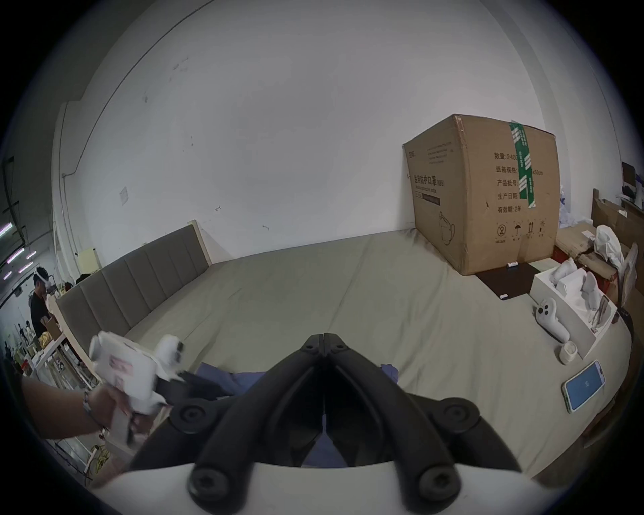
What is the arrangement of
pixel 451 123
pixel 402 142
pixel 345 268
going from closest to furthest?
pixel 451 123, pixel 345 268, pixel 402 142

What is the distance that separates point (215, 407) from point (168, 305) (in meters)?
1.102

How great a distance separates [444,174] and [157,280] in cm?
150.8

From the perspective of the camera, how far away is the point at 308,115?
2.931 feet

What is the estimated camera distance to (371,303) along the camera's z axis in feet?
1.691

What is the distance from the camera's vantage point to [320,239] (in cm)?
118.6

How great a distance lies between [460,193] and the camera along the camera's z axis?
17.84 inches

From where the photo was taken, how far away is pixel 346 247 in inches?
38.80

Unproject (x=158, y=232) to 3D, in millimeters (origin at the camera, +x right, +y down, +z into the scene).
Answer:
(-1560, -244, 1364)

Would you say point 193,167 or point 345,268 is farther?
point 193,167

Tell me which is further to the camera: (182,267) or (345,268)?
(182,267)

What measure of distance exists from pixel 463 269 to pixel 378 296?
30.7cm

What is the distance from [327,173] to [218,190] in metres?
0.756

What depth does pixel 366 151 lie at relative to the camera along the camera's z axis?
941 mm

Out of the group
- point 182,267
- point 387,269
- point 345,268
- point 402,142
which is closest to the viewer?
point 387,269

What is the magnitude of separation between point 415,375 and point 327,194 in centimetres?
99.4

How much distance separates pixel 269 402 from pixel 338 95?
1243 mm

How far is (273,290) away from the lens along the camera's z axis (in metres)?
0.720

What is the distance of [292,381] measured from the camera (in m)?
0.066

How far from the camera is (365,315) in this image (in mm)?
475

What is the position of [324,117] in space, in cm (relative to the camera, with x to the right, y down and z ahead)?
(1.6, -79.2, 89.1)

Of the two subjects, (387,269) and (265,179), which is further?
(265,179)

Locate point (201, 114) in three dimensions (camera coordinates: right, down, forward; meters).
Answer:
(-0.861, -1.027, 0.920)
